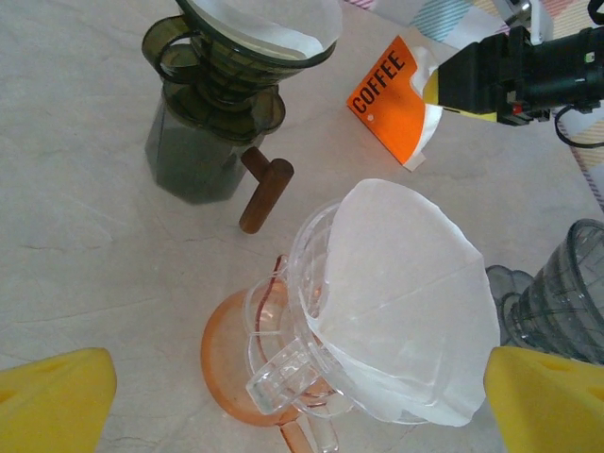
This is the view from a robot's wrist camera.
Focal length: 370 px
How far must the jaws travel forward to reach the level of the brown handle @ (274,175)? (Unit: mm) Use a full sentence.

The brown handle @ (274,175) lies ahead of the gripper tips, along the gripper axis, by 193mm.

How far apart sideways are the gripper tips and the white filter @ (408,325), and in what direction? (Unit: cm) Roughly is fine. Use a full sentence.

To line the gripper up with the white filter @ (408,325), it needs to move 6cm to the right.

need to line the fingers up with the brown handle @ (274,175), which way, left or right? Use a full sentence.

To bring the tool in line with the brown handle @ (274,175), nudge it left.

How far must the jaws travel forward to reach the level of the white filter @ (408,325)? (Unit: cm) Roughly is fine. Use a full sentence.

The approach depth from the fingertips to the white filter @ (408,325) is about 8cm.

